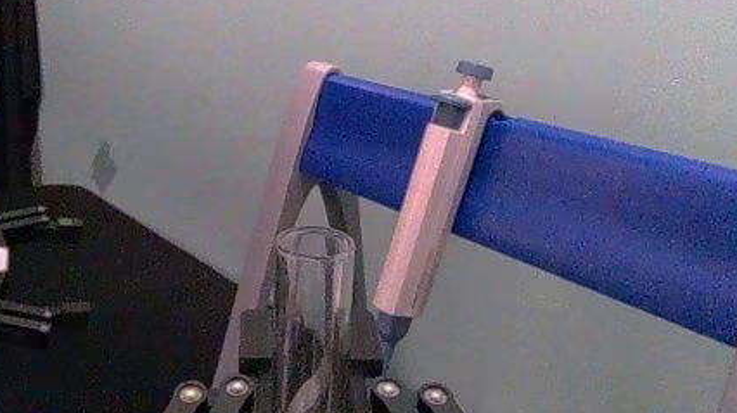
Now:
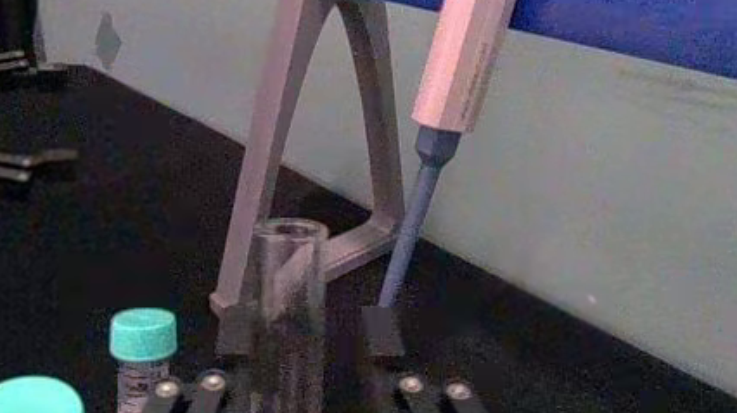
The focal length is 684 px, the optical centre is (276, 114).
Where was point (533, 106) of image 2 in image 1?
[481, 272]
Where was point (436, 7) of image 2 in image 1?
[396, 209]
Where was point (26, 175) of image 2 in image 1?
[47, 326]
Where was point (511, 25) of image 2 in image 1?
[453, 231]
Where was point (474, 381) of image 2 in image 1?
out of view
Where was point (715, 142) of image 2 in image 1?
[625, 319]
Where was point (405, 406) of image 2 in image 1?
on the gripper
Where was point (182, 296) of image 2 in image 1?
out of view
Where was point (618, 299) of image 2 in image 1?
out of view
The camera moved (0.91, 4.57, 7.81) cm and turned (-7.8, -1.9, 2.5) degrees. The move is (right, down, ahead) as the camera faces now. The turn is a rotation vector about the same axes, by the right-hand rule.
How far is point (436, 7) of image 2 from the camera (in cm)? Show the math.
Same point in image 1: (396, 209)
Lens distortion: small
Without the rotation = (396, 209) rotated by (7.8, 1.9, -2.5) degrees = (420, 110)
Parallax in y = 110 − 7 = 103 px
Pixels from centre = 110 − 114 = -4 px
Depth = (focal length × move down − pixels from centre × move ahead) ÷ parallax = (684 × 4.57 − (-4) × 7.81) ÷ 103 = (3125.88 − (-31.24)) ÷ 103 = 3157.12 ÷ 103 = 30.7 cm
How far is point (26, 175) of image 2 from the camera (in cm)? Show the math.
Same point in image 1: (47, 326)
Lens distortion: small
Without the rotation = (47, 326) rotated by (7.8, 1.9, -2.5) degrees = (86, 235)
Parallax in x = 86 − 26 = 60 px
Pixels from centre = 86 − 276 = -190 px
Depth = (focal length × move right − pixels from centre × move ahead) ÷ parallax = (684 × 0.91 − (-190) × 7.81) ÷ 60 = (622.44 − (-1483.9)) ÷ 60 = 2106.34 ÷ 60 = 35.1 cm
